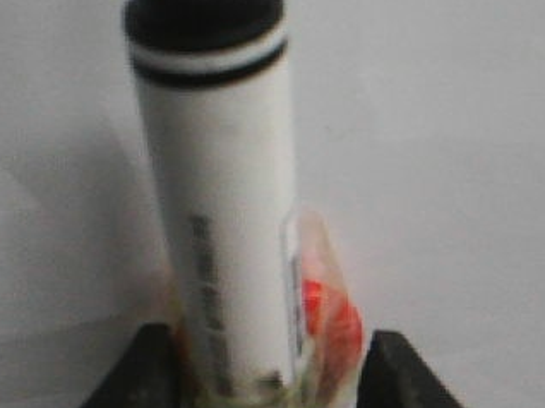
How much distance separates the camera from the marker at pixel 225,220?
8.8 cm
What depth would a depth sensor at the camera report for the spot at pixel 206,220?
8.8 cm
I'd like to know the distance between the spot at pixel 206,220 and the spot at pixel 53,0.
3.0 cm
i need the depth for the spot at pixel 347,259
13.0 cm
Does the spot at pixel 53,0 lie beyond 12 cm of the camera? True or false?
False
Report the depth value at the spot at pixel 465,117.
11.8 cm
